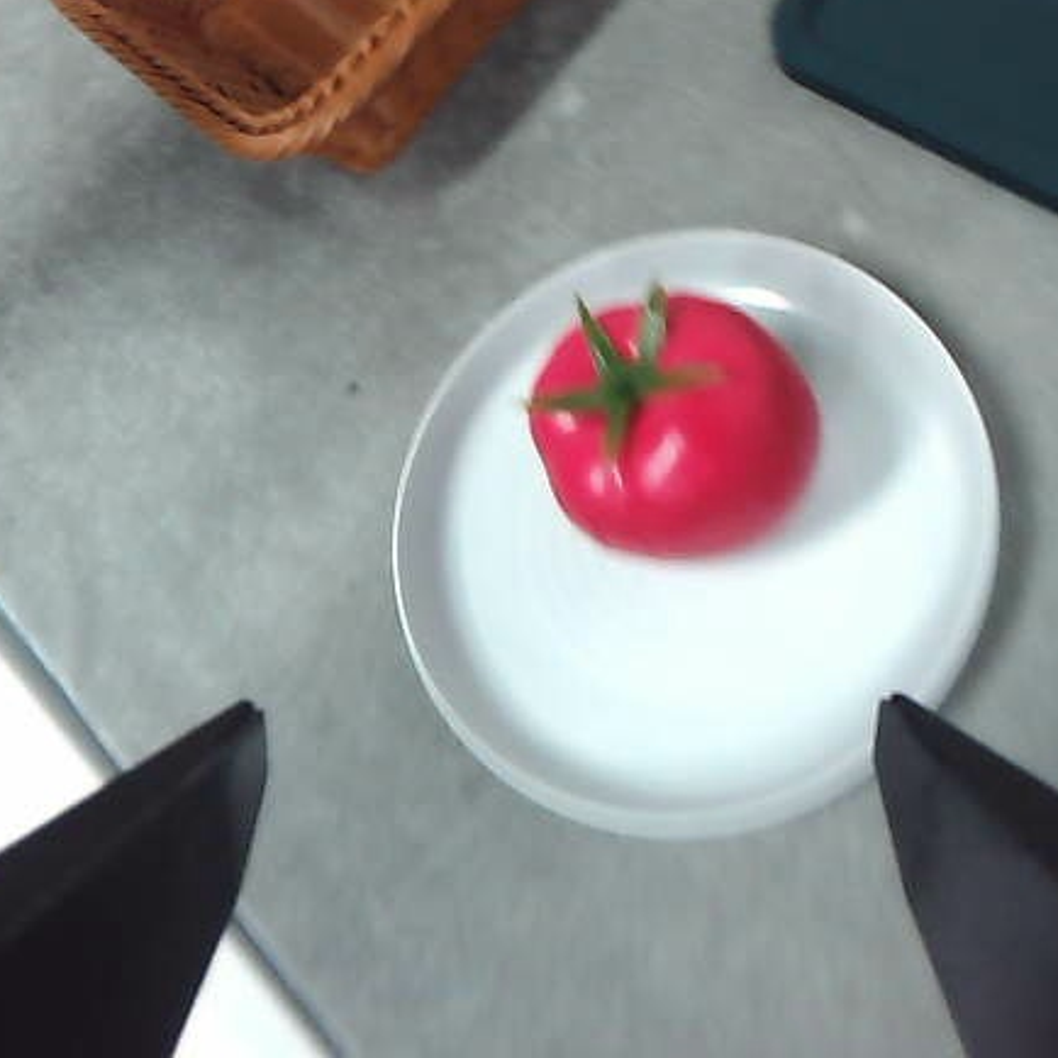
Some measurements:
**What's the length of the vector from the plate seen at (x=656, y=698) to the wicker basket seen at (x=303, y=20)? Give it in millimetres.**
Approximately 330 mm.

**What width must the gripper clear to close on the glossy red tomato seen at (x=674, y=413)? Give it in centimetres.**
Just about 7.9 cm.

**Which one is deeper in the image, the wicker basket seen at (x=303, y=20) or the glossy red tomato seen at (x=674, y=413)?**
It would be the wicker basket.

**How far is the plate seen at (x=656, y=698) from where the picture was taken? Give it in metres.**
Maybe 0.330 m.

